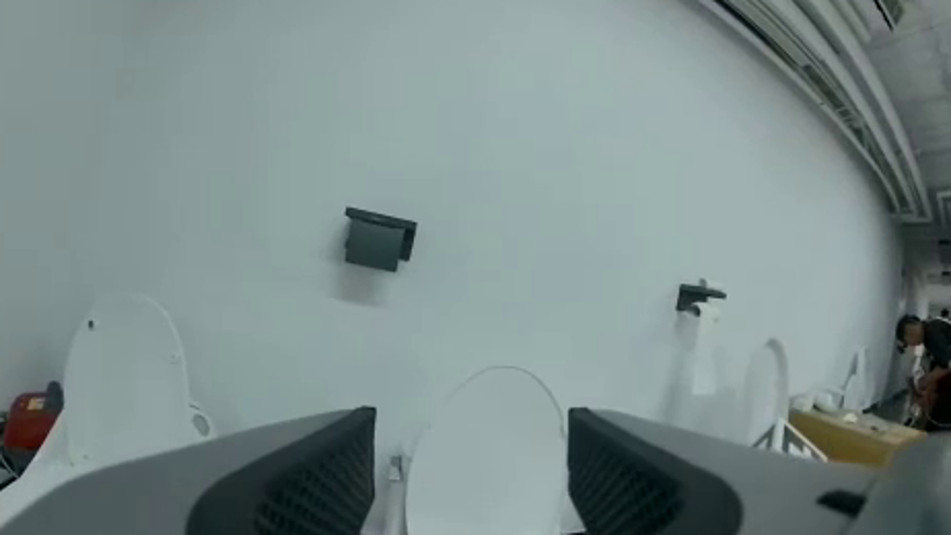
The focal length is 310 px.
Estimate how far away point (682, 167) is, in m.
1.012
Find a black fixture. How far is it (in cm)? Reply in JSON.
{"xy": [379, 241], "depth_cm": 72.5}
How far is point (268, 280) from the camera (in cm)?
76.6
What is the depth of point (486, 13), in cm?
86.7
